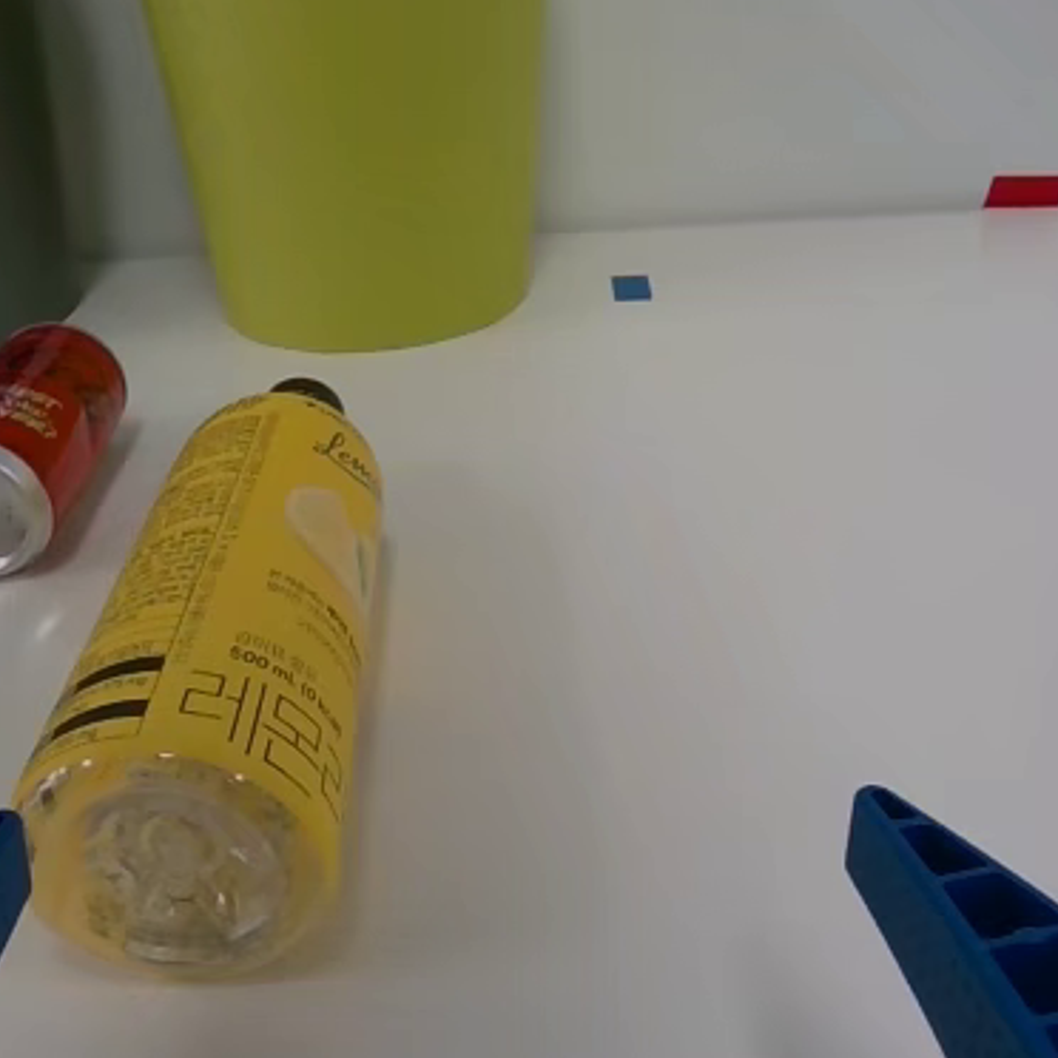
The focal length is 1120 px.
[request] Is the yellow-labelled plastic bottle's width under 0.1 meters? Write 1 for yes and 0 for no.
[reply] 1
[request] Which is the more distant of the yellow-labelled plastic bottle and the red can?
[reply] The red can, by depth.
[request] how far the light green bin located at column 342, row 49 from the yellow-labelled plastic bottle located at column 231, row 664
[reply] They're about 0.315 meters apart.
